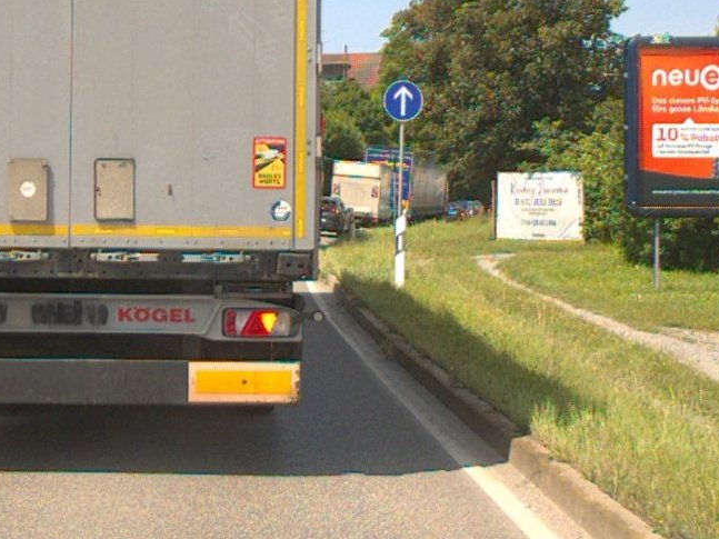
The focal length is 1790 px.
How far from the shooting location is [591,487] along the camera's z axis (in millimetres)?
8485

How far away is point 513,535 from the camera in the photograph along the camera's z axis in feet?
26.0

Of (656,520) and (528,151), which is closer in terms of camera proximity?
(656,520)

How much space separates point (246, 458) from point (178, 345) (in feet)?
2.95

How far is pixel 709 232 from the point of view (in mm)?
36798

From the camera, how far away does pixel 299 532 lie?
25.7 feet

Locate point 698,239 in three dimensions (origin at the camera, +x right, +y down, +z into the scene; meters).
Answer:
(6.73, -0.60, 36.77)

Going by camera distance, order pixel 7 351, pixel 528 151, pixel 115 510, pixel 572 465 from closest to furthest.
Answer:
pixel 115 510 < pixel 572 465 < pixel 7 351 < pixel 528 151

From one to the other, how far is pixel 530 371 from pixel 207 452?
344cm

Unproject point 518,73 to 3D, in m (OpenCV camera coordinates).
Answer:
(4.70, -5.56, 53.87)

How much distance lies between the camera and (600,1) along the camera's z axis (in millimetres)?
52548

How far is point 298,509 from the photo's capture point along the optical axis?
340 inches

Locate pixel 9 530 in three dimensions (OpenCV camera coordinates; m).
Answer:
(-1.49, 1.06, 7.62)

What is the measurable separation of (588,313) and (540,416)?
1496 cm

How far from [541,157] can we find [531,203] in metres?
4.14

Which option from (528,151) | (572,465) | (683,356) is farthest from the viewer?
(528,151)

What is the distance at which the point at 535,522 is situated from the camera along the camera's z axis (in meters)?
8.24

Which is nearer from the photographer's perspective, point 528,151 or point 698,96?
point 698,96

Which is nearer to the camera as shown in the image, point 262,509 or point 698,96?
point 262,509

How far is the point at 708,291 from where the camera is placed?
2951 cm

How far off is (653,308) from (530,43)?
26.8 metres

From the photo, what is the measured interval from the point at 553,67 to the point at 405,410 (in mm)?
40745

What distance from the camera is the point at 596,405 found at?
10529mm
